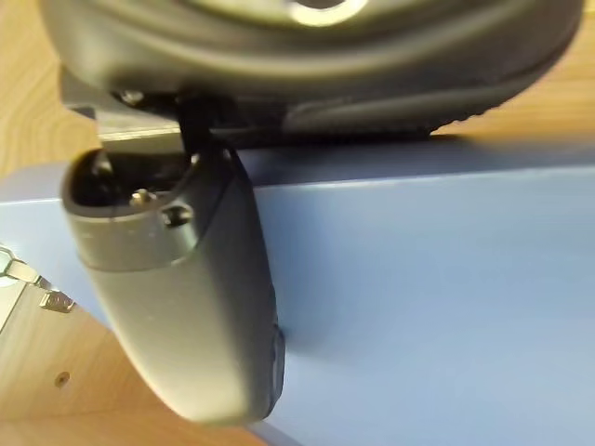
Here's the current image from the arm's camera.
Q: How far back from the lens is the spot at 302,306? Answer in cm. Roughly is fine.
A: 9
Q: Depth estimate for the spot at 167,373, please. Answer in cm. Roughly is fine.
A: 7
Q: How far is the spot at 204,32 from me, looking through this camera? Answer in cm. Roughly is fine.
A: 4
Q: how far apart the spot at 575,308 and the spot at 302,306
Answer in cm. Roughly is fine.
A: 7
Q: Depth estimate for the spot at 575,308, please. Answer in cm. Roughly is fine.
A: 7
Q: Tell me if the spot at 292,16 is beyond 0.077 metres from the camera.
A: No.
